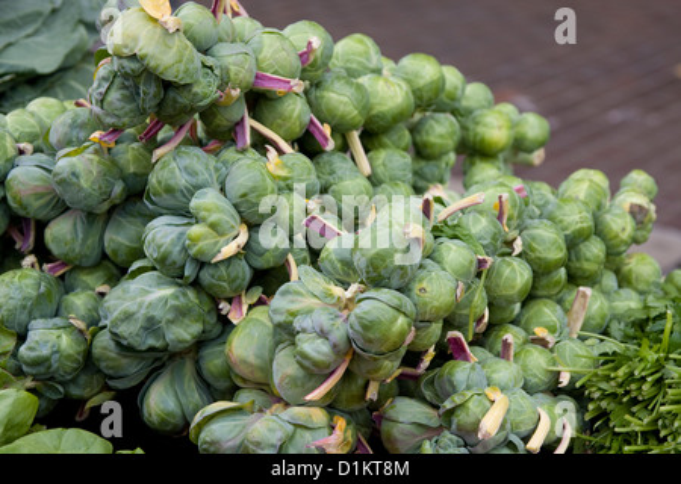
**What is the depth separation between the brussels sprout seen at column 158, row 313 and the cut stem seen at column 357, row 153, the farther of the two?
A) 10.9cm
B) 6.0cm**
A) 10.9cm

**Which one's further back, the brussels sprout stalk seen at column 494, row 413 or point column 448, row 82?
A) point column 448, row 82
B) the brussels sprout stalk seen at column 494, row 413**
A) point column 448, row 82

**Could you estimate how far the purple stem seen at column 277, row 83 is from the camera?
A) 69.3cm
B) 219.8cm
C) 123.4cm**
A) 69.3cm

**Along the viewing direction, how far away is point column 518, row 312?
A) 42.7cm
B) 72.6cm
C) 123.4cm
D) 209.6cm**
B) 72.6cm

